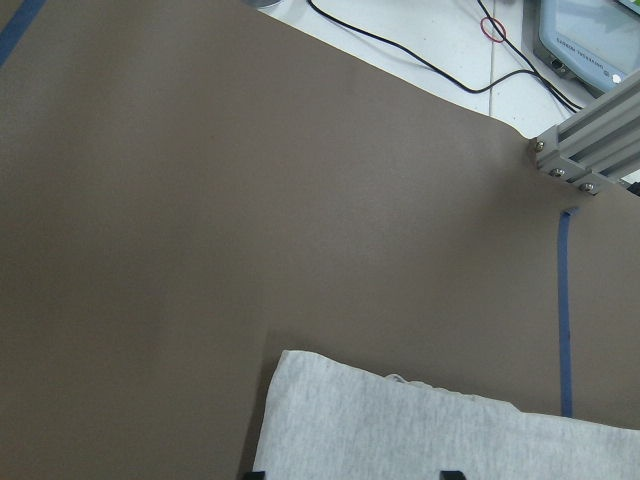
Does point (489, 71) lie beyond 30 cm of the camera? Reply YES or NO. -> YES
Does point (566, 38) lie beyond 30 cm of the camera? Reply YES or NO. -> YES
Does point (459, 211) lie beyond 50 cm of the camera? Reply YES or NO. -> NO
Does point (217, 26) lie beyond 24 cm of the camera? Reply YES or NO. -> YES
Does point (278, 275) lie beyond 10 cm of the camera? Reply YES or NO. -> YES
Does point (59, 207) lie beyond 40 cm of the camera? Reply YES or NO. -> NO
